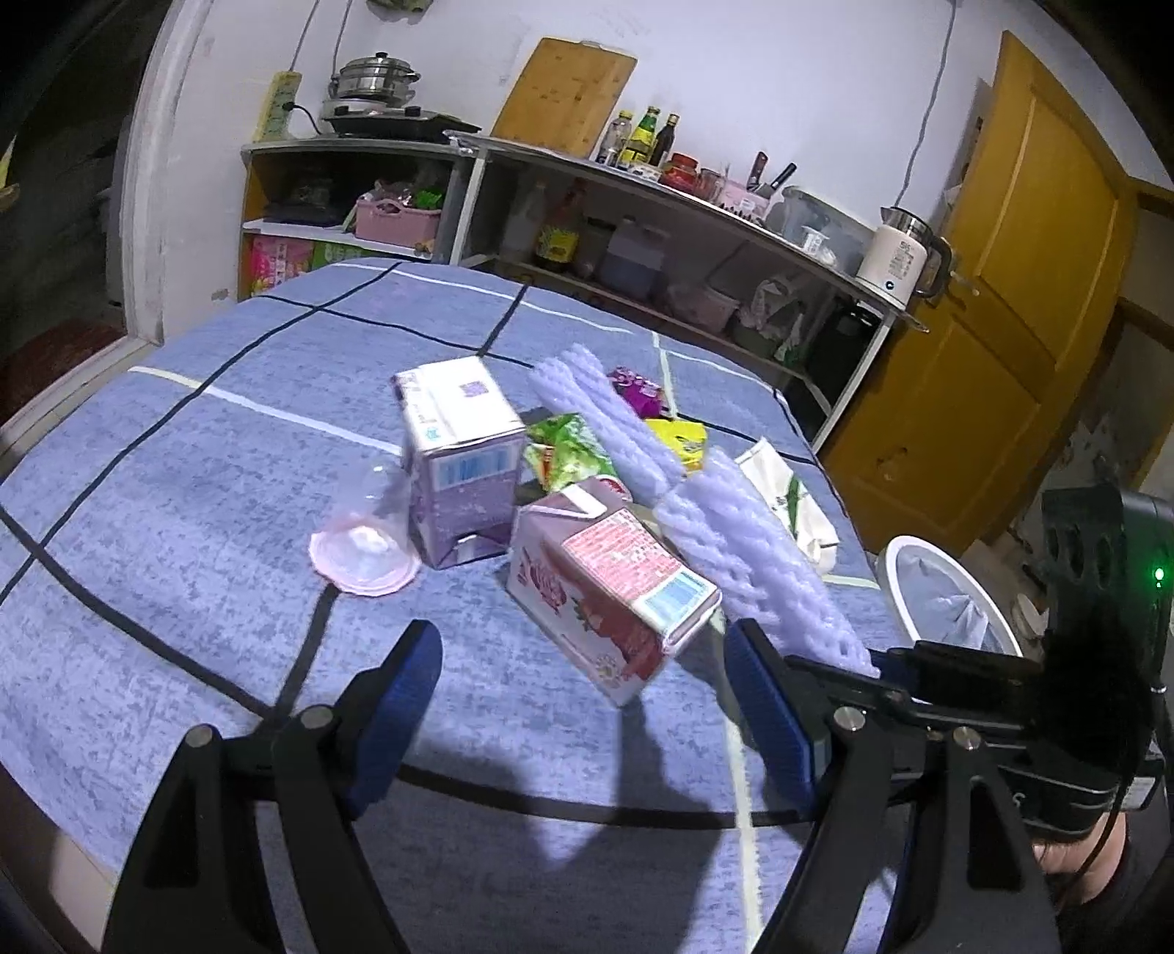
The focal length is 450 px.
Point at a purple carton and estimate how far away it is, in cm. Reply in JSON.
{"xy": [462, 448], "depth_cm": 14.2}
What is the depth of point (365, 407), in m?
0.25
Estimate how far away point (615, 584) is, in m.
0.14
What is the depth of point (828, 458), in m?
1.18
